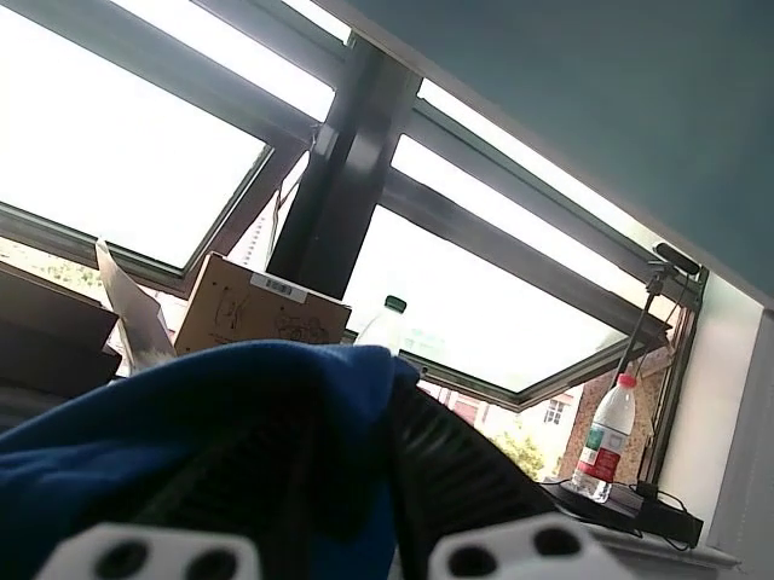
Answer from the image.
If someone blew on the bottle at <613, 417> from the side facing away from the middle of the photo, which way would it drift in the image, right or left?
left

Which edge of the photo, right or left, is the cardboard box at <237, 302> farther from?
right

